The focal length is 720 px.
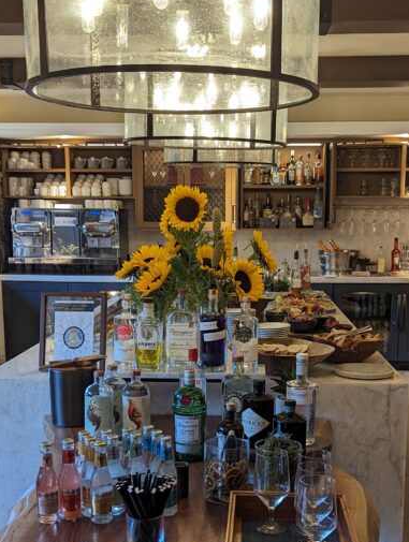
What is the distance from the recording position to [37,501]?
6.35 feet

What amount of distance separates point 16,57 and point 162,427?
397cm

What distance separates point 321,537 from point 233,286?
67.6 inches

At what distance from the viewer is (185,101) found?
2182 millimetres

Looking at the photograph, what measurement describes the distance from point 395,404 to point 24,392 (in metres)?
1.52

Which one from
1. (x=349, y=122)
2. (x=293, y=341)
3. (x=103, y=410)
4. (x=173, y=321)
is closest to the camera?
(x=103, y=410)

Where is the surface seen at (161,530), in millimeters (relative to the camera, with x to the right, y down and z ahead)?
(-104, 629, 1694)

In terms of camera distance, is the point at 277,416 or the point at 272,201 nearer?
the point at 277,416

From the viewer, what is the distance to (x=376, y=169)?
792 centimetres

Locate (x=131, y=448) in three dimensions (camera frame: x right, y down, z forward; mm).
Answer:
(-208, 504, 2009)

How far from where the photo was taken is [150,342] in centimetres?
290

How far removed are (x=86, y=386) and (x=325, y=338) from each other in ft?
4.51

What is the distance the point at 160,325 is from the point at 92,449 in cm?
114

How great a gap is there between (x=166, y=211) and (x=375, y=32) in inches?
69.4

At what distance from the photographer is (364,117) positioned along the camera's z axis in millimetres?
7871

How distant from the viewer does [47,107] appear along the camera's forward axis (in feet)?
26.9

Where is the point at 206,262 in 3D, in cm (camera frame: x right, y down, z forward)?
(1, -3, 305)

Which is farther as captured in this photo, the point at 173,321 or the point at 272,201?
the point at 272,201

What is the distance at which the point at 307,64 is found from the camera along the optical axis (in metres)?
1.45

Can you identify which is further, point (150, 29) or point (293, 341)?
point (293, 341)

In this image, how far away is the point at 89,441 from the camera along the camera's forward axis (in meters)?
1.87

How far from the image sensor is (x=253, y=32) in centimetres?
135

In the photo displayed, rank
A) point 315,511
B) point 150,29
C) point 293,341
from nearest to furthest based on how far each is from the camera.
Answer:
point 150,29, point 315,511, point 293,341
